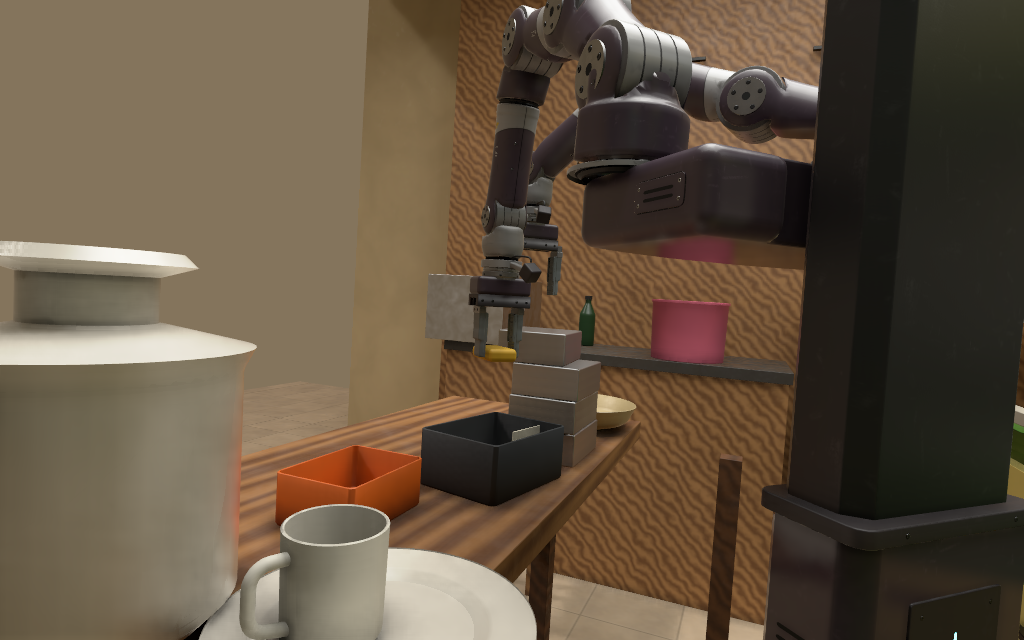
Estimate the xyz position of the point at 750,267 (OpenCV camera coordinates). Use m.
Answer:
(1.033, -0.227, 2.514)

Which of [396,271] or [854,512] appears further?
[396,271]

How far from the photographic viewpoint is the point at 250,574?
0.440 meters

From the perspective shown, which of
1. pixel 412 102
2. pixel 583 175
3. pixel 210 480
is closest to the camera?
pixel 210 480

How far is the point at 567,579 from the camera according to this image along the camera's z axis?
7.284 feet

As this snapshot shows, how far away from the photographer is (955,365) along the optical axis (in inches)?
19.66

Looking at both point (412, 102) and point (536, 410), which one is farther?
point (412, 102)

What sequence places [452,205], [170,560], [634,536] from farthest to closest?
[452,205]
[634,536]
[170,560]

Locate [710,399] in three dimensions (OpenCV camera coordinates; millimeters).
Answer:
(696, 279, 2034)

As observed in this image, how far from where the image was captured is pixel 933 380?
48.9 cm

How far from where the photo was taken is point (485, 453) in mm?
833

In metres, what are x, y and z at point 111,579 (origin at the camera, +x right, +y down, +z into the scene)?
(-0.285, 0.185, 0.413)

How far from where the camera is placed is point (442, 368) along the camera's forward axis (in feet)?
10.171

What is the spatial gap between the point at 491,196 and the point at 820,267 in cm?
56.1

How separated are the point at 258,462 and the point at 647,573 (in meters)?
1.631

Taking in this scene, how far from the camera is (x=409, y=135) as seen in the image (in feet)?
11.573

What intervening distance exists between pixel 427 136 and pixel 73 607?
334.9 cm

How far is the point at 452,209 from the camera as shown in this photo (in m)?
3.063

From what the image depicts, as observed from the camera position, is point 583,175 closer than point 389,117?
Yes

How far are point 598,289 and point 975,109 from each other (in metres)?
2.282

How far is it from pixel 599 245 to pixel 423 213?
295.8 centimetres

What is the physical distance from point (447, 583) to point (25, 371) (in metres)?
0.402

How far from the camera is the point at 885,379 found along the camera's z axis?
1.530ft
